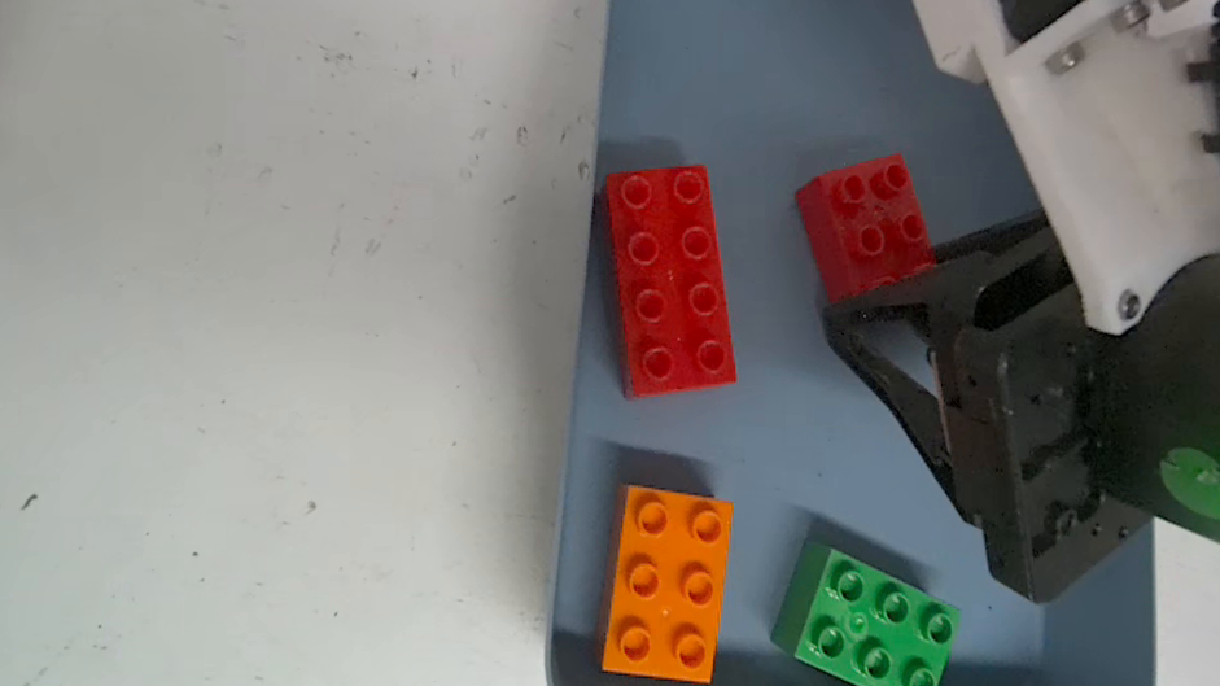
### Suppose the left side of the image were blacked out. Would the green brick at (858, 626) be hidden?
No.

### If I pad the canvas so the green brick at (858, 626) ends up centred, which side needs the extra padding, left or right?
Right.

